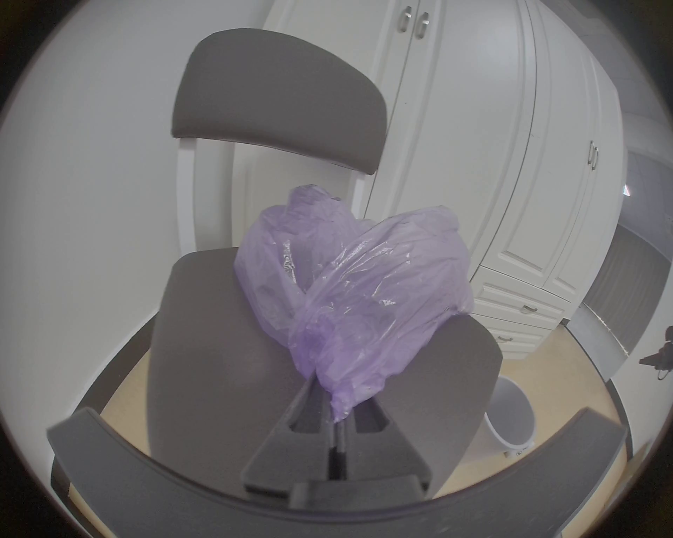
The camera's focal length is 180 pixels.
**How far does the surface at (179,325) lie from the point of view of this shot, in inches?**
I'd estimate 5.2 in.

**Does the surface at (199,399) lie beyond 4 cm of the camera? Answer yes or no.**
Yes

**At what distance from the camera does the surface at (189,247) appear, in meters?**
The depth is 0.238 m.

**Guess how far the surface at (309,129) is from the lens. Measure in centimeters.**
The depth is 24.6 cm.

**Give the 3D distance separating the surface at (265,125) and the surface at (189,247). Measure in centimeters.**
About 21.8 cm.

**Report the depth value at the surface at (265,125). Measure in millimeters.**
Its depth is about 207 mm.

